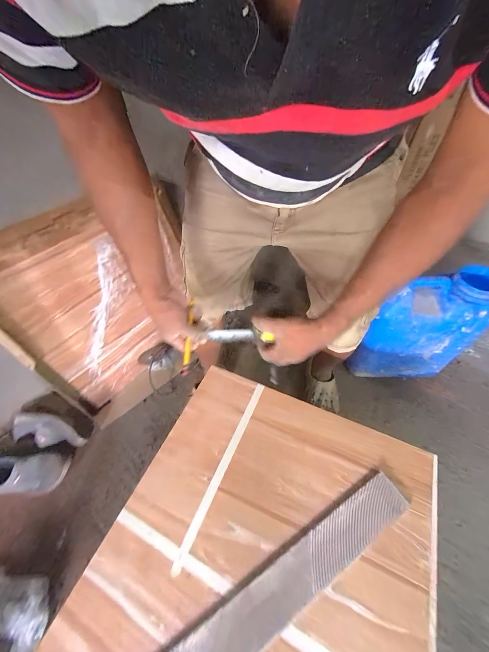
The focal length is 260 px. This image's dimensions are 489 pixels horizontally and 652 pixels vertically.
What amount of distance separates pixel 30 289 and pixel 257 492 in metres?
0.842

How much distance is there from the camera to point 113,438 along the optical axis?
0.946 meters

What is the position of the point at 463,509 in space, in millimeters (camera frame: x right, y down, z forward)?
(691, 580, 806)

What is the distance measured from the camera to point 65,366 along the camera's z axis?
2.907 ft

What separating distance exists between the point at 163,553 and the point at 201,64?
672 millimetres

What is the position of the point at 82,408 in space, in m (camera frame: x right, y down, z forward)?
(-0.601, 0.304, 0.946)

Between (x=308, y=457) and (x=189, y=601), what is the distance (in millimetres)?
311

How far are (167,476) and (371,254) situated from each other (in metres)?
0.575

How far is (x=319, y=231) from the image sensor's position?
0.507 meters

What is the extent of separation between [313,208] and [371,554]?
2.067 ft

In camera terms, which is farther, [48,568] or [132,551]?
[48,568]

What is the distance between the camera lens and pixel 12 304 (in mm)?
739

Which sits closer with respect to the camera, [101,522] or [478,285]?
[478,285]

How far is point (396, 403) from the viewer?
0.995 meters

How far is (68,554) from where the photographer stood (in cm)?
75.5

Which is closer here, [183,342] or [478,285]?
[183,342]

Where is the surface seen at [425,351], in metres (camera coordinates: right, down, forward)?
(0.599, 0.085, 0.844)

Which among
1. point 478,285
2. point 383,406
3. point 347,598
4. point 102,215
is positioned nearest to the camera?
point 102,215

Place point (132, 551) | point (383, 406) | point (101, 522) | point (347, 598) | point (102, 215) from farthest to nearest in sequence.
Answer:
point (383, 406)
point (101, 522)
point (132, 551)
point (347, 598)
point (102, 215)

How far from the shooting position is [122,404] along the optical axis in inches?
40.40

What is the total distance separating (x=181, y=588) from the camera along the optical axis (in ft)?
1.425

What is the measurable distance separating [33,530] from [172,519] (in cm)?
61.2

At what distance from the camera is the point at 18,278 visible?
2.428ft
